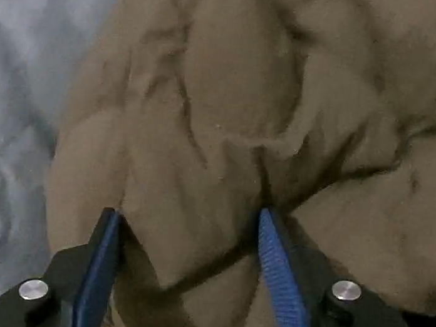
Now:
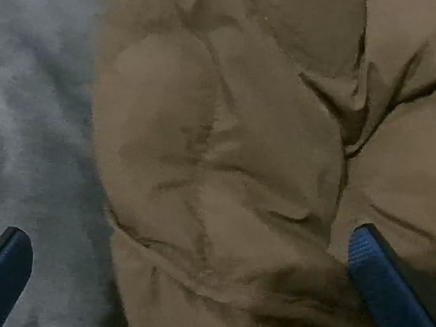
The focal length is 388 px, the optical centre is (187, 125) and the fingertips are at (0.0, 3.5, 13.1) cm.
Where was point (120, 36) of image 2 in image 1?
[76, 117]
